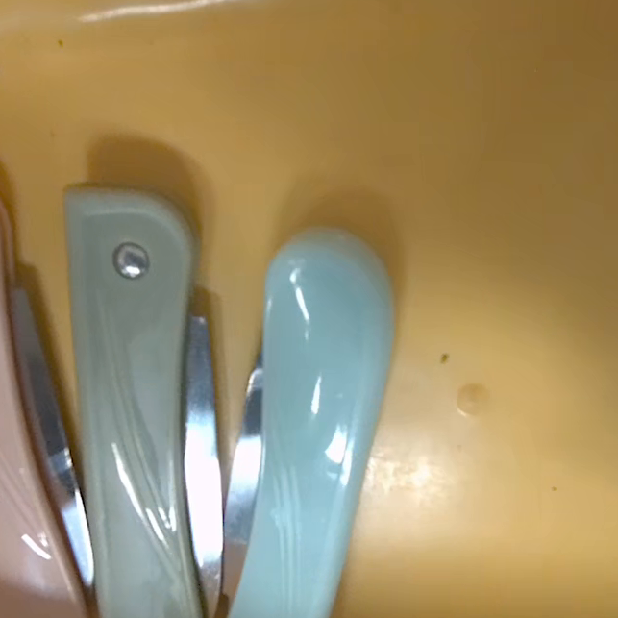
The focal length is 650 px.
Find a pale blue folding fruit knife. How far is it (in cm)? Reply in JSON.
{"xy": [325, 360], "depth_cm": 11.5}
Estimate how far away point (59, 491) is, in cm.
13.8
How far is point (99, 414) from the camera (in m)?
0.124
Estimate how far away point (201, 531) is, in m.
0.136
